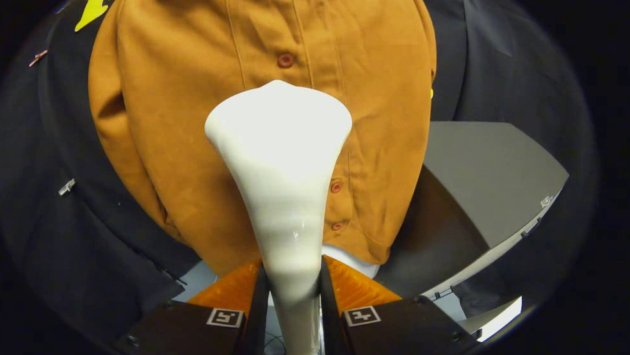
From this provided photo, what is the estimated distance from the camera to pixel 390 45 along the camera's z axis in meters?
0.180

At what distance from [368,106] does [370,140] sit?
0.047 meters

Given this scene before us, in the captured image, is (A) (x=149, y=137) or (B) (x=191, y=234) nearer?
(A) (x=149, y=137)

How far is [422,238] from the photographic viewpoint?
29.8 centimetres

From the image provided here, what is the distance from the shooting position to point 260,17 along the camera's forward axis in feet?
0.441

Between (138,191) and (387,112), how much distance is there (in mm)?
335

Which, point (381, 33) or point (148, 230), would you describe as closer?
point (381, 33)

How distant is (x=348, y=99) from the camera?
0.210 m

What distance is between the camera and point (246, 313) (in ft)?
0.237

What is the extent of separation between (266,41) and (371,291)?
0.777 feet

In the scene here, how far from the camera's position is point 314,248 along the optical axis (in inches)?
4.79

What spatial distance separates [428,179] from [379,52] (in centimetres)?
20.5

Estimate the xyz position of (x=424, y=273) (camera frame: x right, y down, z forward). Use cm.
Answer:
(19.1, 18.6, 28.6)

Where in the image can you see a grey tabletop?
[487, 181]

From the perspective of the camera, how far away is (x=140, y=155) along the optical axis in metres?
0.174

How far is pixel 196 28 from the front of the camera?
122mm

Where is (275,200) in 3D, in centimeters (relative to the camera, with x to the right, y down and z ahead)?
(-2.2, 1.5, 11.4)

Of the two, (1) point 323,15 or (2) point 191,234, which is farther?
(2) point 191,234
